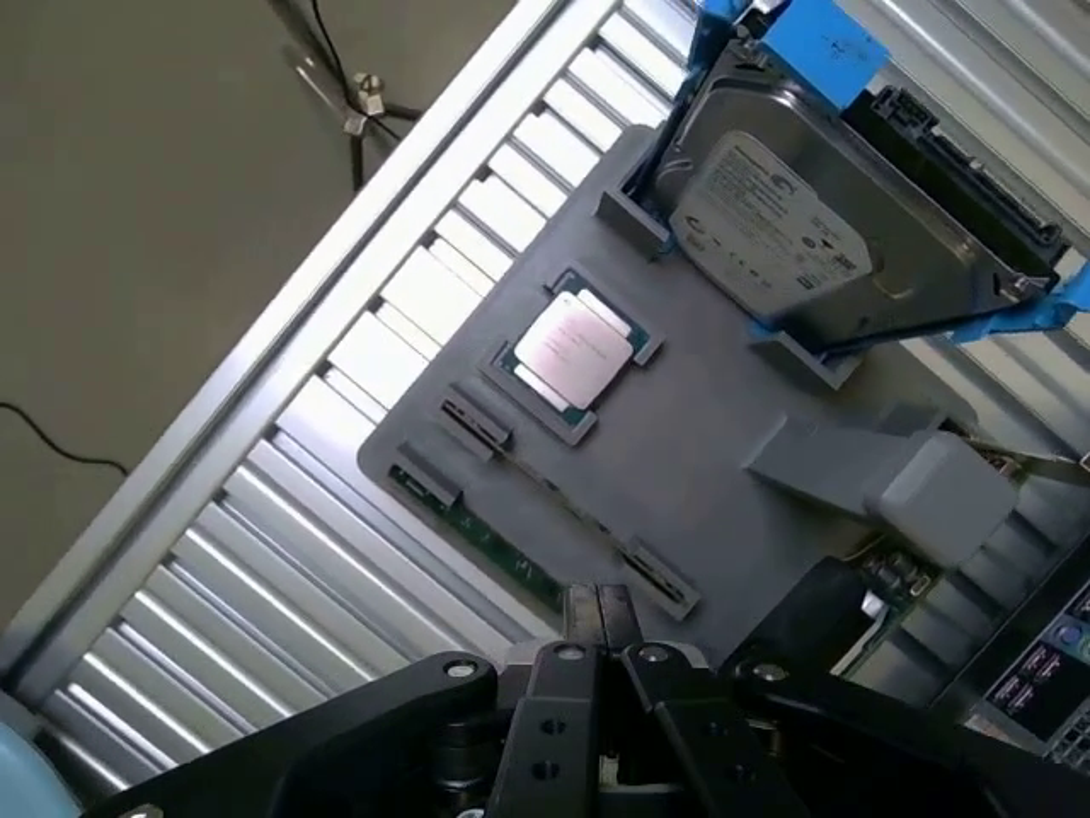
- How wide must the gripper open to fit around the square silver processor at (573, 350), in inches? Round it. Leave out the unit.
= 2
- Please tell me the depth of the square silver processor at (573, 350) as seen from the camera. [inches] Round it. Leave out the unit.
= 12
